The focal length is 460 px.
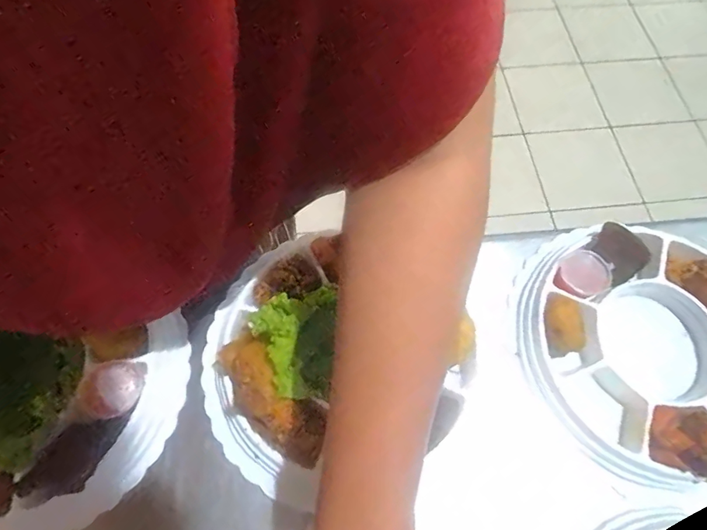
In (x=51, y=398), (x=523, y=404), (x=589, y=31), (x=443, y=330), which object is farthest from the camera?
(x=589, y=31)

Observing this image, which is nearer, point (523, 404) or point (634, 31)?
point (523, 404)

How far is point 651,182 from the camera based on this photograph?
161.3cm

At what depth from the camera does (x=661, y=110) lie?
62.96 inches

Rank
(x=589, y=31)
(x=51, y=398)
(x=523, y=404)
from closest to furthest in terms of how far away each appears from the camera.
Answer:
(x=51, y=398)
(x=523, y=404)
(x=589, y=31)

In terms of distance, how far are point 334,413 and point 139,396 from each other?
7.14 inches

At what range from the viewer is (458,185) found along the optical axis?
22.2 cm

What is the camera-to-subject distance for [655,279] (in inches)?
15.17

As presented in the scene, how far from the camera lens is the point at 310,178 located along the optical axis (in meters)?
0.256

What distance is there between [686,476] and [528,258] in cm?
19.9

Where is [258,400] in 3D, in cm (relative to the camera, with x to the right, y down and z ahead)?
(-6.4, 9.3, 31.8)

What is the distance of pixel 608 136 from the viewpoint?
1.564 meters

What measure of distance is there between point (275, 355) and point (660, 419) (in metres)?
0.291

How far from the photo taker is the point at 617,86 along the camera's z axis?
1.644 meters

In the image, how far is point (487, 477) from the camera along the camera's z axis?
14.64 inches

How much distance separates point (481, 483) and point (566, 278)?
0.181m

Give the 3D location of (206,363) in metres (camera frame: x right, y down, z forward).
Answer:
(-0.118, 0.079, 0.375)

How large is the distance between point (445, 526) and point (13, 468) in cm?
31.6

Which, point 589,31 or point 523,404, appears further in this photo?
point 589,31

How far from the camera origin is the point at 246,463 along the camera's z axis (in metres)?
0.341

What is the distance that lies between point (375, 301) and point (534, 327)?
0.196 m

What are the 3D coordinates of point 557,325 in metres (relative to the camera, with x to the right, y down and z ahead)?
(0.161, 0.048, 0.360)

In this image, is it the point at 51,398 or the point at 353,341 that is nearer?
the point at 353,341
